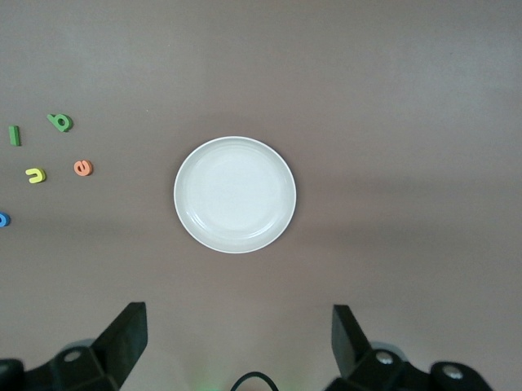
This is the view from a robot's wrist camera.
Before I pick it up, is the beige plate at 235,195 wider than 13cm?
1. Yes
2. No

1

